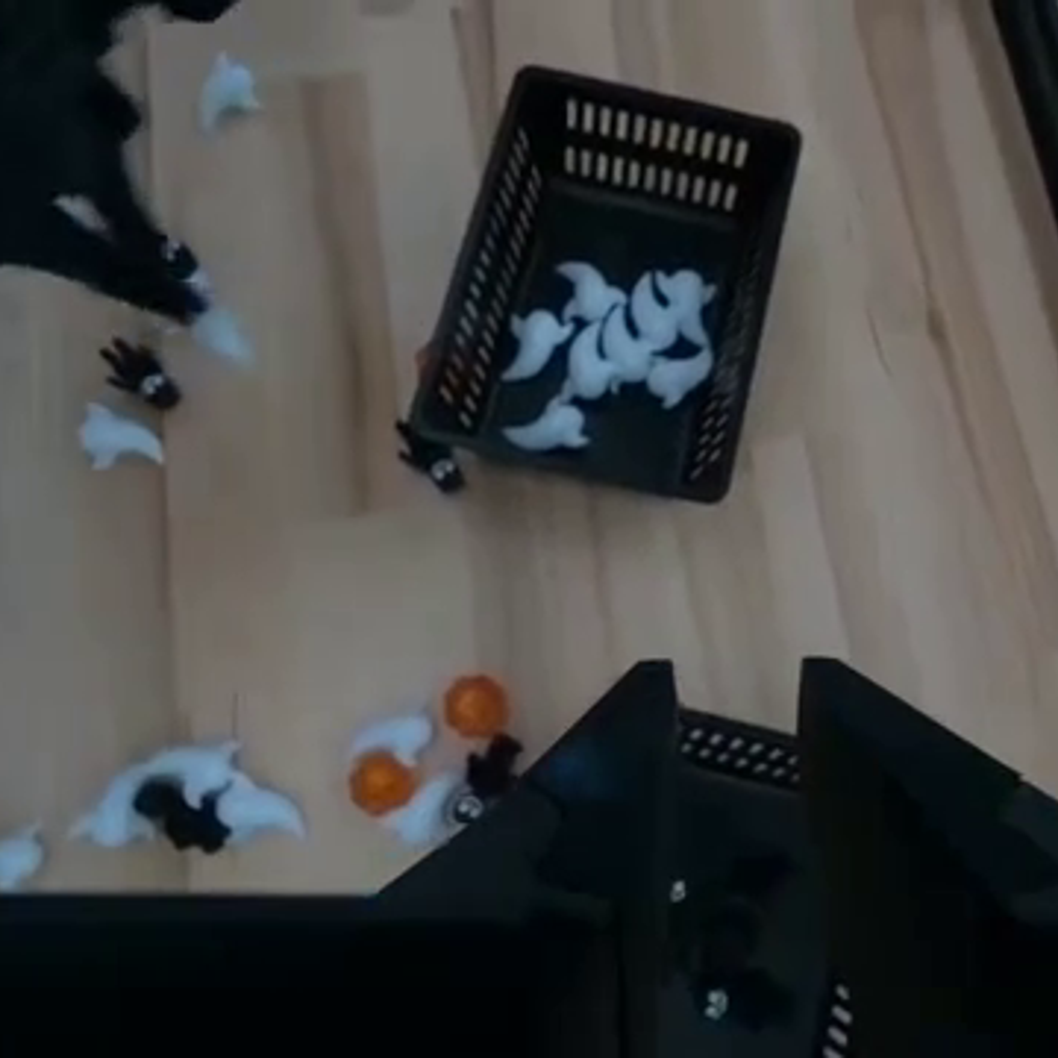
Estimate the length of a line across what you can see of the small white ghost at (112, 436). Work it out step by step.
True span ≈ 3.0 cm
Endpoints: (80, 436), (157, 436)
Apparent span = 157 - 80 = 77 px
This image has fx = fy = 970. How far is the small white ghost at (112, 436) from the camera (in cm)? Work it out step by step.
Distance = focal length × true span / apparent span = 970 × 3.0 / 77 = 37.8 cm
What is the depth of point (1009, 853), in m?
0.064
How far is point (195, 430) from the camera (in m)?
0.380
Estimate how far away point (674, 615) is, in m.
0.374
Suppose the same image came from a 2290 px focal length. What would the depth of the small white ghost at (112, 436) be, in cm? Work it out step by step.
Distance = focal length × true span / apparent span = 2290 × 3.0 / 77 = 89.2 cm
